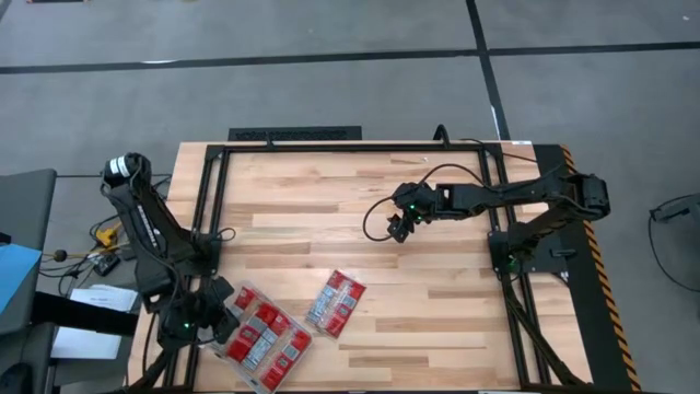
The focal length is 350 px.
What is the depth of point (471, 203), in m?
0.752
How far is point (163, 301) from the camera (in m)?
0.693
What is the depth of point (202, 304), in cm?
76.9
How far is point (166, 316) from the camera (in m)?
0.674
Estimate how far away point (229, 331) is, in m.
0.747
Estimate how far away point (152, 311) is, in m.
0.690
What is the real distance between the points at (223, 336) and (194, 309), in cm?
8.8
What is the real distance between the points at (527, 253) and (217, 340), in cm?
78.0
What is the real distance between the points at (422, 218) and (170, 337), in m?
0.609
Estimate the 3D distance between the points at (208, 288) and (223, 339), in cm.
12.9
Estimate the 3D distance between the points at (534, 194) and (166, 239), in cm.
84.6
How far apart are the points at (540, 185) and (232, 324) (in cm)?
69.9
